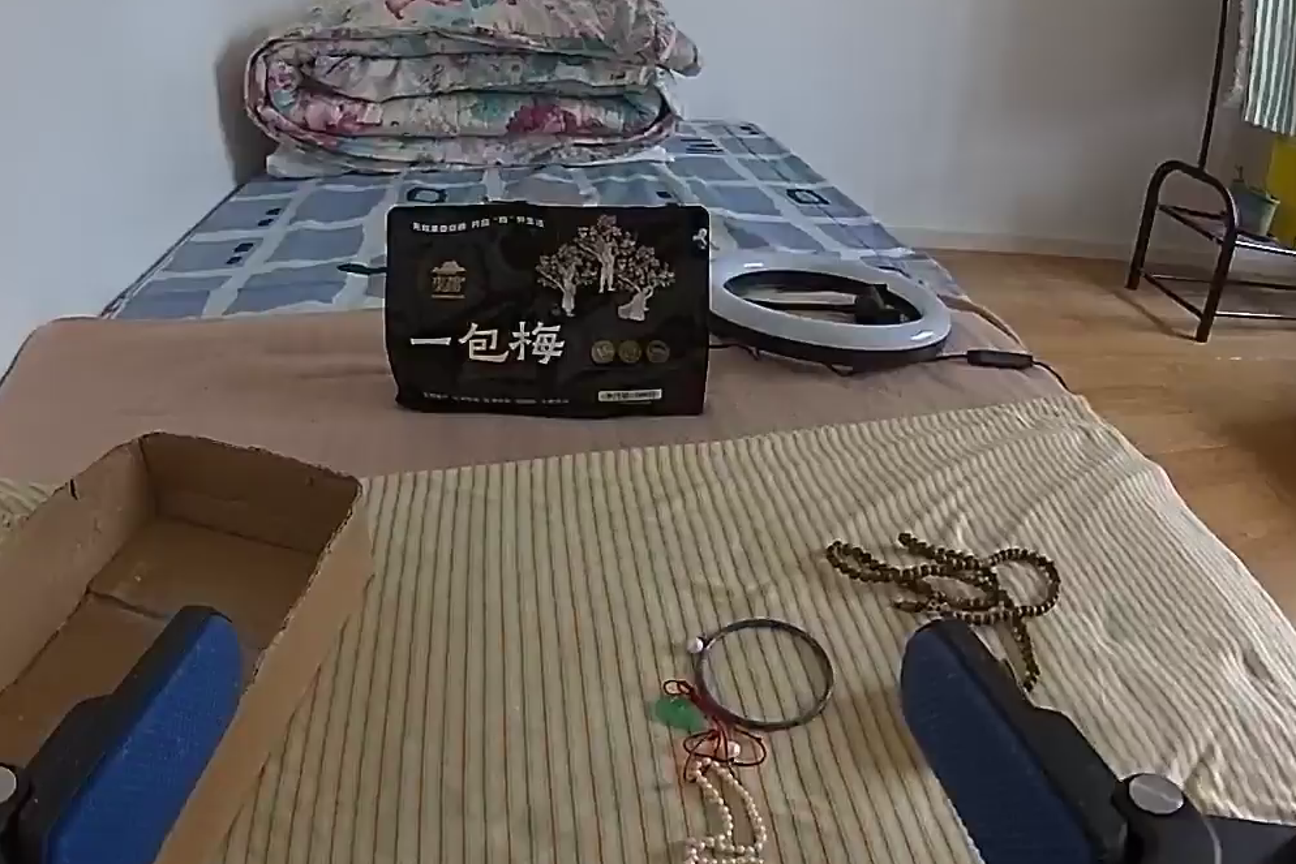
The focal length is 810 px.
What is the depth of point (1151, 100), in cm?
171.6
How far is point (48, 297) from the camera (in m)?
0.71
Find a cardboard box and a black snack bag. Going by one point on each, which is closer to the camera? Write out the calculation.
Cardboard box: at (166, 524), depth: about 45.2 cm
Black snack bag: at (513, 306), depth: about 57.9 cm
Compare the depths: 45.2 < 57.9
Closer to the camera: cardboard box
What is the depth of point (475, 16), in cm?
115.7
